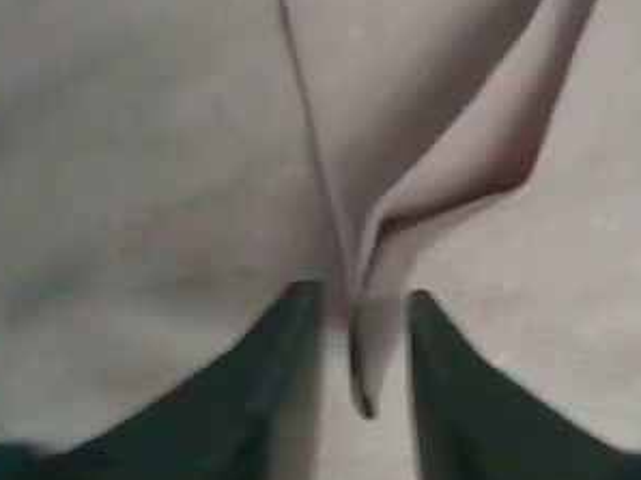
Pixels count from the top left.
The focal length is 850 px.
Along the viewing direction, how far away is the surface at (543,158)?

160 millimeters.

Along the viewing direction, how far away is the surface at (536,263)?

180 millimeters.

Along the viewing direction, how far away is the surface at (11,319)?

166 millimeters.

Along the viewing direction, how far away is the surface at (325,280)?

172 millimeters.

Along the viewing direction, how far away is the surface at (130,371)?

174 millimeters.

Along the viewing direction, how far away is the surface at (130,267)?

166 millimeters.

